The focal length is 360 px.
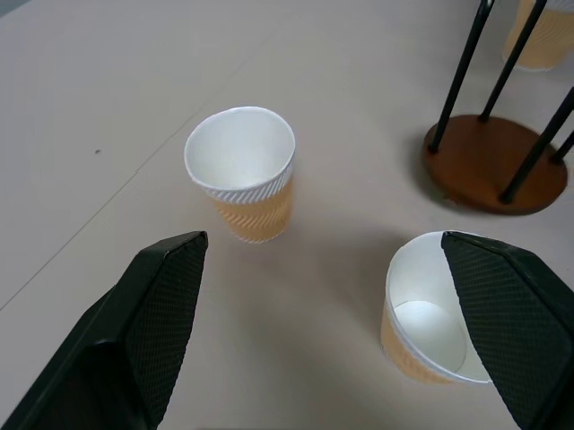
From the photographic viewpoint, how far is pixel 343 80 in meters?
0.38

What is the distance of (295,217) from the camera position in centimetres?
29.5

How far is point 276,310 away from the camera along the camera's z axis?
10.06 inches

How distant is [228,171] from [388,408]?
191mm

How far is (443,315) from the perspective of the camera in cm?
22.3

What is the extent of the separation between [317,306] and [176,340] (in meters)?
0.19

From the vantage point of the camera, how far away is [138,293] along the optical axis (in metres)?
0.07

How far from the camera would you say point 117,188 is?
1.083 feet

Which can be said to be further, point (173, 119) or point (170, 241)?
point (173, 119)

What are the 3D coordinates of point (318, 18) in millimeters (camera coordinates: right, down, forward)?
(40, -248, 439)

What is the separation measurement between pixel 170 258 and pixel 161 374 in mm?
24

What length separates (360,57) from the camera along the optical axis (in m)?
0.39

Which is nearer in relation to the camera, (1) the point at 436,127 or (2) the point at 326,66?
(1) the point at 436,127

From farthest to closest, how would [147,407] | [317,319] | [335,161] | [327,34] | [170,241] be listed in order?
1. [327,34]
2. [335,161]
3. [317,319]
4. [170,241]
5. [147,407]

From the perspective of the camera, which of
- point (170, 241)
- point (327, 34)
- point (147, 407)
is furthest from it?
point (327, 34)

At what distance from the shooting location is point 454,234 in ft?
0.33

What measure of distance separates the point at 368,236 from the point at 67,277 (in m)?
0.25

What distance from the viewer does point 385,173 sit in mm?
308

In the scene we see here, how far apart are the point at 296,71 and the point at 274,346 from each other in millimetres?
293

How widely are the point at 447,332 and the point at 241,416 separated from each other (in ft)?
0.46

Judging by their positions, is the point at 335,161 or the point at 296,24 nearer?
the point at 335,161

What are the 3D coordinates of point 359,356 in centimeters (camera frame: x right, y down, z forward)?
(4.8, 9.4, 23.4)

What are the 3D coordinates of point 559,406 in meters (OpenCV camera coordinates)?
(0.048, 0.033, 0.061)
